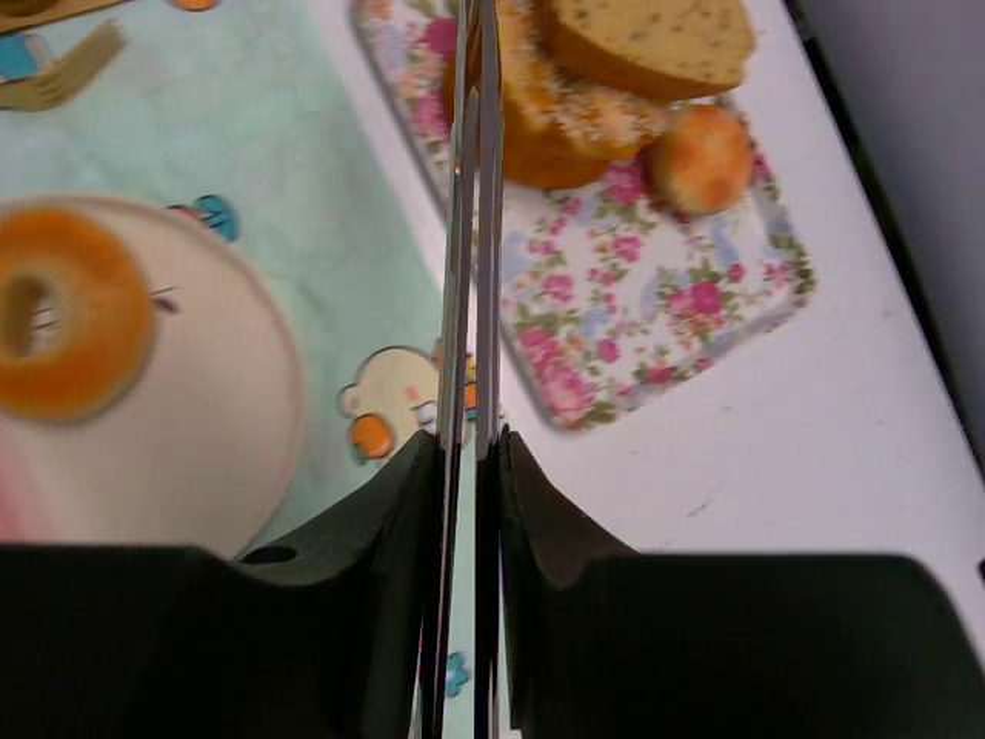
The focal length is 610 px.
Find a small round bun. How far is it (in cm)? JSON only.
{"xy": [699, 159], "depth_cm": 35.7}
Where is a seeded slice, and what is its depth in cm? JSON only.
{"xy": [656, 39], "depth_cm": 26.8}
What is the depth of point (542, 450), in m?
0.365
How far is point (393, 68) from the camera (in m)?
0.346
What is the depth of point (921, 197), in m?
0.436
